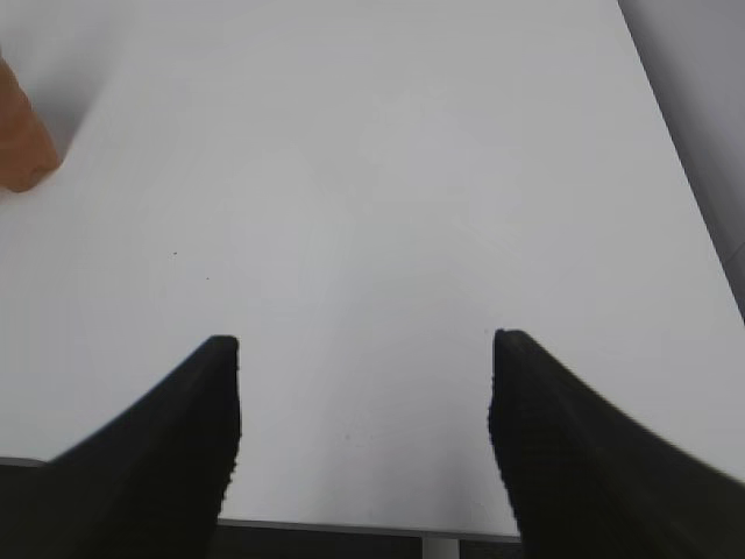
- Along the approach vector, what's the offset from the TCP to the bottle located at (21, 133) (mm)? Return JSON.
- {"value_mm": 300}
- How far is the bottle located at (21, 133) displaced sideways from the gripper fingers (mm)? Return JSON. Positive means right.
- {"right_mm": -231}
